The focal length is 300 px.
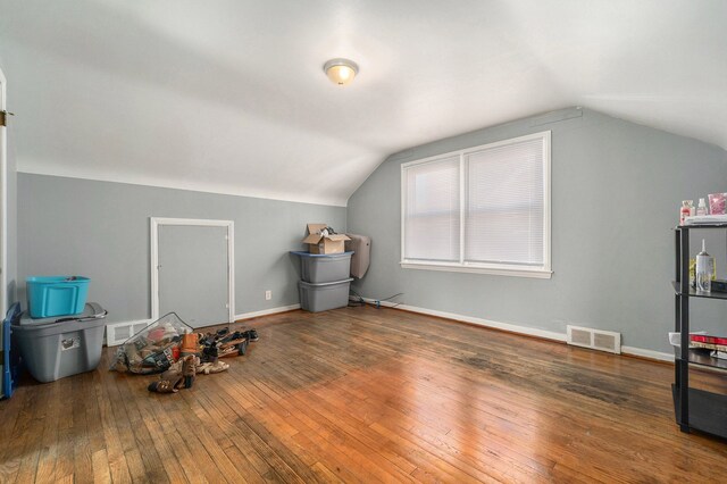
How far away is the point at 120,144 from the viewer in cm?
289

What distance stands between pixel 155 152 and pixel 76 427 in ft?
8.17

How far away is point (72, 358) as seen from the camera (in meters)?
2.34

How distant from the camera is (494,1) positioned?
161 cm

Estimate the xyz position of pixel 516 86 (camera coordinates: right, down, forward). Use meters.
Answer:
(1.33, -1.35, 2.59)

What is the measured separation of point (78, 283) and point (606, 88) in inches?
176

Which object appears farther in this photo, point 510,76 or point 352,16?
point 510,76

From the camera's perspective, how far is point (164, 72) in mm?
2301

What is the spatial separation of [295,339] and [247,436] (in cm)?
165

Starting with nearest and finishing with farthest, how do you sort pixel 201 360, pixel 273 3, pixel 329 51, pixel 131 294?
1. pixel 273 3
2. pixel 329 51
3. pixel 201 360
4. pixel 131 294

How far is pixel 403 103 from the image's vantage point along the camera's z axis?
2969mm

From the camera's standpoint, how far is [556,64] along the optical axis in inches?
85.9

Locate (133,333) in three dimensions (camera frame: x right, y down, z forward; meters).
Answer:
(-2.47, 0.98, 3.20)

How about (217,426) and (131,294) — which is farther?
(131,294)

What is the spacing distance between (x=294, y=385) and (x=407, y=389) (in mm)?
833

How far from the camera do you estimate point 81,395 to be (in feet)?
6.73

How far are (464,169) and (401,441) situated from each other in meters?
3.19

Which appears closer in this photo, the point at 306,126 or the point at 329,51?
the point at 329,51

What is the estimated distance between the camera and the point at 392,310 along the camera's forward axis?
4.55 metres

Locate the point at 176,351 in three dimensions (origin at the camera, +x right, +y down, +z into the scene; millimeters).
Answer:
(-1636, 960, 2604)

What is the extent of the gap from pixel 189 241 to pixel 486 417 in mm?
3551

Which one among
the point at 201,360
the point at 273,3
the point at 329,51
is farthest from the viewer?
the point at 201,360

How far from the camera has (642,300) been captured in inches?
105
